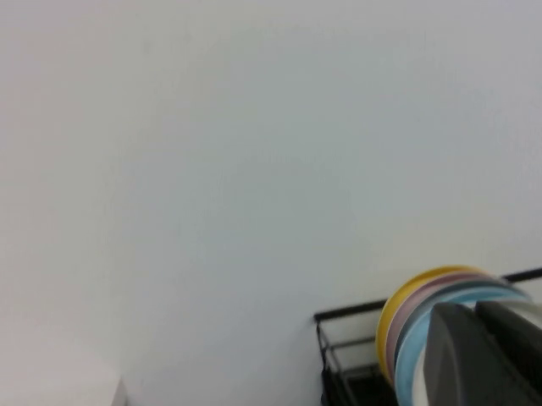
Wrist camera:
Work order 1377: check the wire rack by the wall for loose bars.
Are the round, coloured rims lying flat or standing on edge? Standing on edge
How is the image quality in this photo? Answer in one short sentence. The photo is evenly lit but a little soft and low in detail.
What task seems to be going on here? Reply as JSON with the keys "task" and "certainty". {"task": "placing dishes in a rack or taking them out", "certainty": "low"}
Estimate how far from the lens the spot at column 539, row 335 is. 9.6 centimetres or so.
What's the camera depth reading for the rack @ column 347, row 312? Depth: 70.1 centimetres.
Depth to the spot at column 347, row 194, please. Approximately 64.5 centimetres.
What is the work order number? The work order number is 1377.
